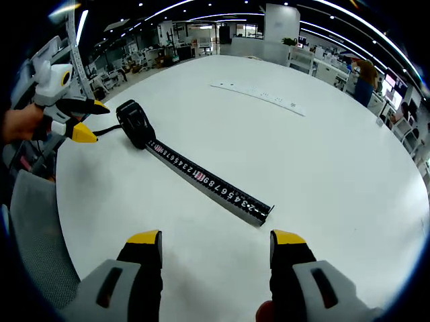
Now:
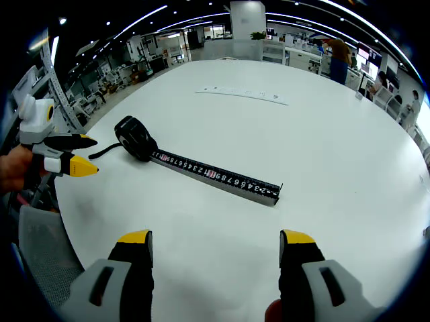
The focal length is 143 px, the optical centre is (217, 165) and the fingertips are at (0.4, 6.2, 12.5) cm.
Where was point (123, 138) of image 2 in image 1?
[122, 121]
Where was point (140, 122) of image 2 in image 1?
[141, 108]
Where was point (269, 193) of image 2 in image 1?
[257, 212]
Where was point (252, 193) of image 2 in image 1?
[238, 208]
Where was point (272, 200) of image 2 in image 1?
[258, 221]
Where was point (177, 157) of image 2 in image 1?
[170, 150]
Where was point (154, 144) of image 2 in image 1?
[152, 132]
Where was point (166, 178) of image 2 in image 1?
[156, 170]
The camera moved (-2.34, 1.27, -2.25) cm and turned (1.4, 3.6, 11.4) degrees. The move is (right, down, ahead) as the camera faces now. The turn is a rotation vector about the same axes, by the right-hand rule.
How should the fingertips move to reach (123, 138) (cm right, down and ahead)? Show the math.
In image 1: (122, 121)
Lens distortion: too large to triangulate
Depth by eye ~ 22.3 cm
Right of the camera ~ -17.6 cm
Down from the camera ~ -5.1 cm
Offset = (right, down, depth) - fingertips = (-17.6, -5.1, 22.3) - (0.4, 6.2, 12.5) = (-18.0, -11.3, 9.8) cm
Is that point where the fingertips would close? no
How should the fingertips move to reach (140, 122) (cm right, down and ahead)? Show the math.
In image 1: (141, 108)
Lens distortion: too large to triangulate
Depth by eye ~ 22.8 cm
Right of the camera ~ -14.4 cm
Down from the camera ~ -8.0 cm
Offset = (right, down, depth) - fingertips = (-14.4, -8.0, 22.8) - (0.4, 6.2, 12.5) = (-14.8, -14.2, 10.3) cm
Is that point where the fingertips would close? no
